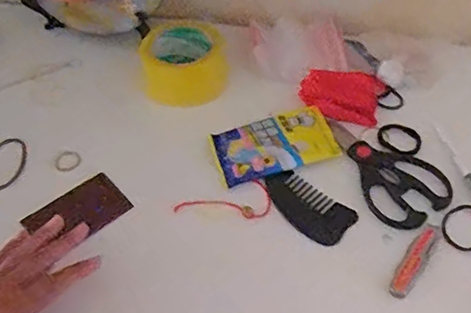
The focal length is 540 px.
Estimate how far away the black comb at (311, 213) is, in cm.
59.2
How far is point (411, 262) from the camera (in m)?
0.53
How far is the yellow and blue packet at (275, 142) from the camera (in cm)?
63.9
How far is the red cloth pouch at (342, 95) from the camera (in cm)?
68.7
